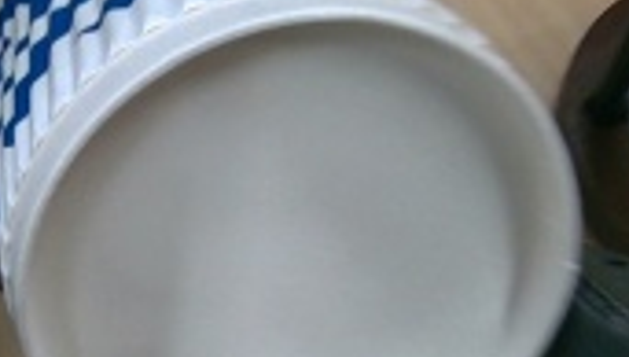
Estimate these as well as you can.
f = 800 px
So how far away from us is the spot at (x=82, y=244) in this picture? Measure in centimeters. Its depth is about 7.1 cm.
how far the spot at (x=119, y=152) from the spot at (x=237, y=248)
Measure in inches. Roughly 0.6 in in a straight line.
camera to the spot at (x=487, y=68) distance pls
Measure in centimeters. About 7.0 cm.
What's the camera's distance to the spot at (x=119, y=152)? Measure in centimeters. Depth: 6.8 cm.
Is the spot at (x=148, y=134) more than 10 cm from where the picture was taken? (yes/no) no
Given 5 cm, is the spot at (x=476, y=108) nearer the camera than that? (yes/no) no
